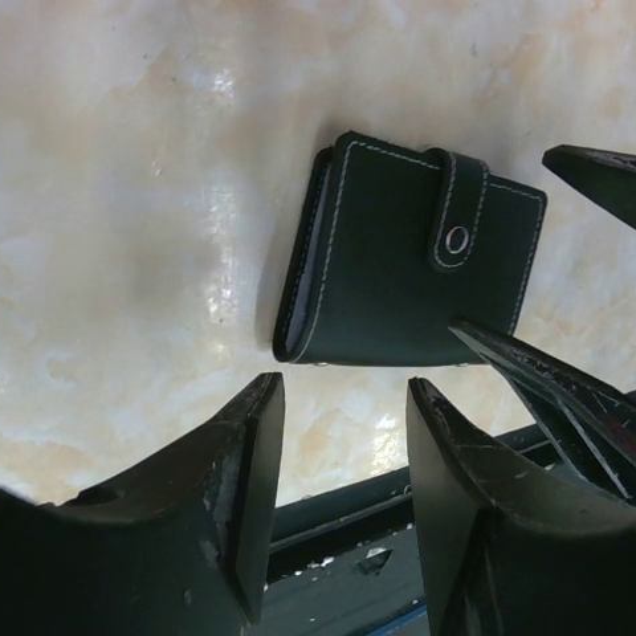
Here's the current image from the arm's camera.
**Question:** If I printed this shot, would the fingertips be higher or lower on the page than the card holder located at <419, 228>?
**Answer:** lower

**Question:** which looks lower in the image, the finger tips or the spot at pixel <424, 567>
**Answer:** the spot at pixel <424, 567>

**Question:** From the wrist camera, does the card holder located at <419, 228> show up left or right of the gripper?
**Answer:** right

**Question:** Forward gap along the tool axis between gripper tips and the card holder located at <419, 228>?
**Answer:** 69 millimeters

